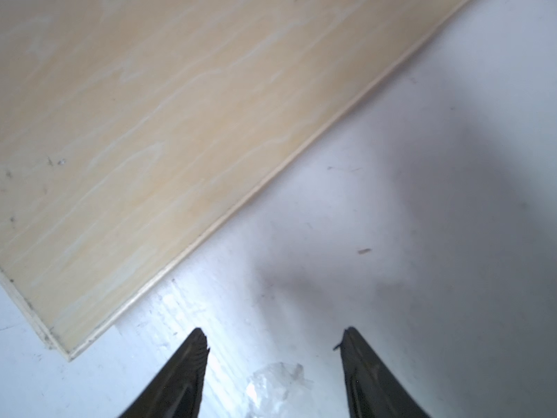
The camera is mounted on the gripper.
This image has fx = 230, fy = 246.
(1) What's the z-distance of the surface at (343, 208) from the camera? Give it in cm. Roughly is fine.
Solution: 14
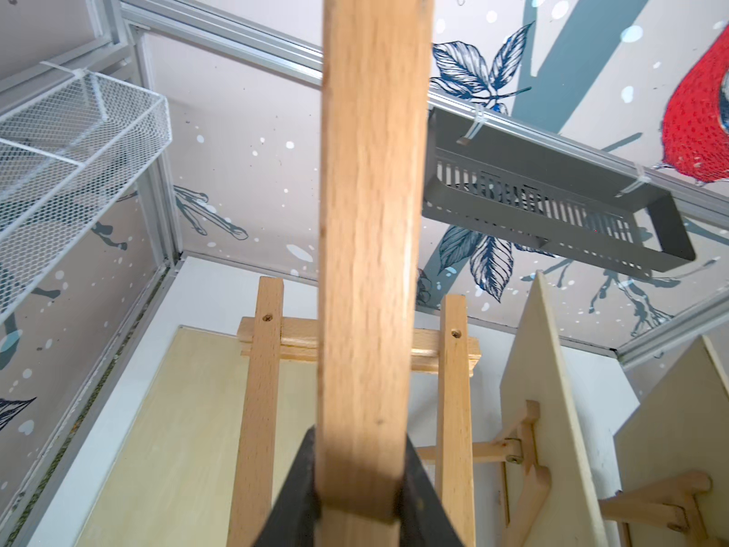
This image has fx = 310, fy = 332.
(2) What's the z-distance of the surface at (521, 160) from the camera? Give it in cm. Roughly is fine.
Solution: 46
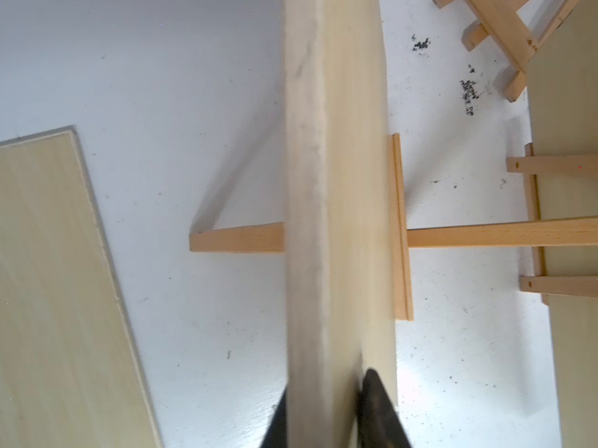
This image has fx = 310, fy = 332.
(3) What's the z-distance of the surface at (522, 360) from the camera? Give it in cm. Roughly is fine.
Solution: 41
